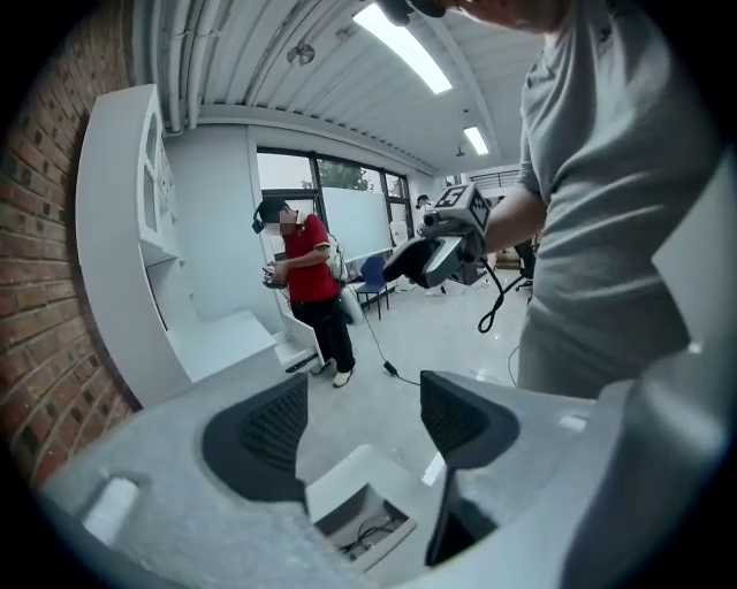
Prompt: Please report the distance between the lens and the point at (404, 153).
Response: Close to 3.16 m.

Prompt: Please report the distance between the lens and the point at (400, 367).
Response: Close to 1.41 m.

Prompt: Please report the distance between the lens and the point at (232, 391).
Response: Close to 0.52 m.

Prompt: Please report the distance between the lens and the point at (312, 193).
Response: Close to 2.27 m.

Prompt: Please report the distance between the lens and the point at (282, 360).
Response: Close to 0.73 m.

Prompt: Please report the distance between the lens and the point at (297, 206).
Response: Close to 2.17 m.

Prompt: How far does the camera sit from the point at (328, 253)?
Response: About 1.11 m.

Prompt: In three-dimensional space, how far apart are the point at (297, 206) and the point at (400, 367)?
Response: roughly 2.34 m

